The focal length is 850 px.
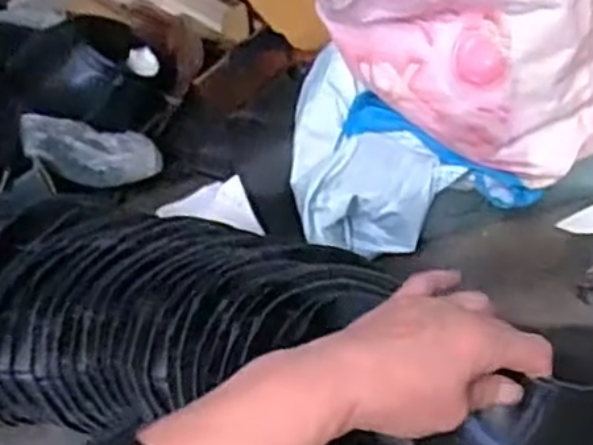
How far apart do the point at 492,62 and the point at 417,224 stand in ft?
0.620

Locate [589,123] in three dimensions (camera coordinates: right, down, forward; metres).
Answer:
(0.290, -0.100, 0.820)

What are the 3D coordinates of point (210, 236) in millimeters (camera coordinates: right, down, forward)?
(-72, 13, 764)

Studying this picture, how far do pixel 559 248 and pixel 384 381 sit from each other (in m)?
0.574

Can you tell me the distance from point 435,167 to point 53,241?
366mm

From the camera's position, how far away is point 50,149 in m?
0.957

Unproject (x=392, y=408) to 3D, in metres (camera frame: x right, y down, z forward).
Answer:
(0.045, 0.088, 0.395)

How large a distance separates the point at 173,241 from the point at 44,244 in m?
0.103

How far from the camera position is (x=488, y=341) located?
16.72 inches

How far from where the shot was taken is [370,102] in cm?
91.1

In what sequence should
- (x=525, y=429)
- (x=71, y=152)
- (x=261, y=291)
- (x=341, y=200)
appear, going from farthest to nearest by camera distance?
(x=71, y=152), (x=341, y=200), (x=261, y=291), (x=525, y=429)

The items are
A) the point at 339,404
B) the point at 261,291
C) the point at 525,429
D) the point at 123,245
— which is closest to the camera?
the point at 339,404

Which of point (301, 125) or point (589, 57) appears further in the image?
point (301, 125)

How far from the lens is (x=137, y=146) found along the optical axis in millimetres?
980

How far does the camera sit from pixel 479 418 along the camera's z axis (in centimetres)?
46.4

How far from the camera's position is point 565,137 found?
2.670 ft

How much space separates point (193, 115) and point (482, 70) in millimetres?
441

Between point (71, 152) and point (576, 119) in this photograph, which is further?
point (71, 152)

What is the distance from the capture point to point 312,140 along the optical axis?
36.64 inches

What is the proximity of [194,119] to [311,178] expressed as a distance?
259 millimetres

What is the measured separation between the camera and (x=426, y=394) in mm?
401

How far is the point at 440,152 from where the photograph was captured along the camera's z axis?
0.869 meters

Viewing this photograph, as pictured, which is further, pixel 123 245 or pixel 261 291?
pixel 123 245
